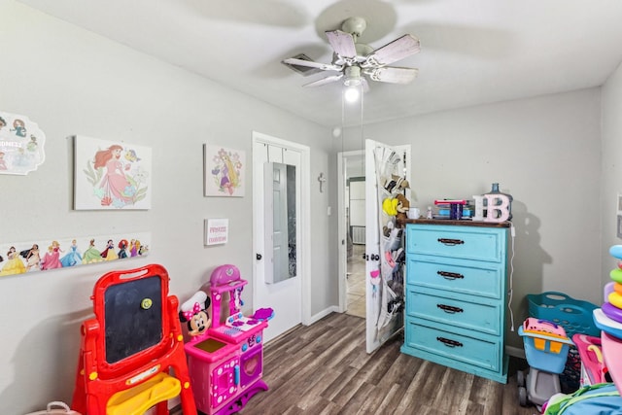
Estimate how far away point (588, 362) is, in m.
1.713
